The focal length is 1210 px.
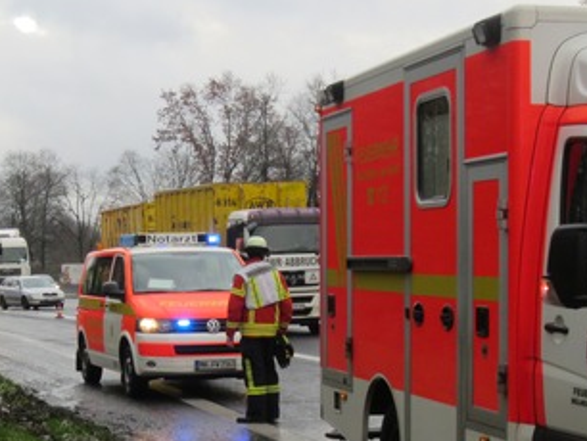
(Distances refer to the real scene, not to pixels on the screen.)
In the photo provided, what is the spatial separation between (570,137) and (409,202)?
5.34ft

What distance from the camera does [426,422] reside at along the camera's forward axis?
7212 mm

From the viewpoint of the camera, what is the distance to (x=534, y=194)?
606 cm

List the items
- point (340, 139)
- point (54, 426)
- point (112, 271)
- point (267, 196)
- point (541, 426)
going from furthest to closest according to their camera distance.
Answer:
point (267, 196), point (112, 271), point (54, 426), point (340, 139), point (541, 426)

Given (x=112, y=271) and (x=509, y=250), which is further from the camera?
(x=112, y=271)

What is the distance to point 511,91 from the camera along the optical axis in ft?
20.2

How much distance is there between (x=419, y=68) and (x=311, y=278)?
61.4 feet

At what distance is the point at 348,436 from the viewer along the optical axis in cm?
858

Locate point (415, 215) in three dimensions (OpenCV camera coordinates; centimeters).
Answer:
(72, -2, 734)

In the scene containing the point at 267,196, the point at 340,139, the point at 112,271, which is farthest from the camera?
the point at 267,196

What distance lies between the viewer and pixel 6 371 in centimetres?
1948

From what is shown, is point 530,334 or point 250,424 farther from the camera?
point 250,424

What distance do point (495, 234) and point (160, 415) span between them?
804 cm

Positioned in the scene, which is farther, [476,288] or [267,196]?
[267,196]

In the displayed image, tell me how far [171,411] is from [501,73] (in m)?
8.61

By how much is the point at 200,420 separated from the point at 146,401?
6.44ft

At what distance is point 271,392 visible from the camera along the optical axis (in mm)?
12217

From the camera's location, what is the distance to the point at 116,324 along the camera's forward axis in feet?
52.1

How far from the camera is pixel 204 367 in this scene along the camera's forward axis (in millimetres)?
14933

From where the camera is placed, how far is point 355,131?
330 inches

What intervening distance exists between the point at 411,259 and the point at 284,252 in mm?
18663

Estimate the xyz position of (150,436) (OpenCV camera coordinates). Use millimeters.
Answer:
(-1413, 2143, 11878)

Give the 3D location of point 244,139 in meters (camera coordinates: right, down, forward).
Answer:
(-3.24, -5.34, 80.33)
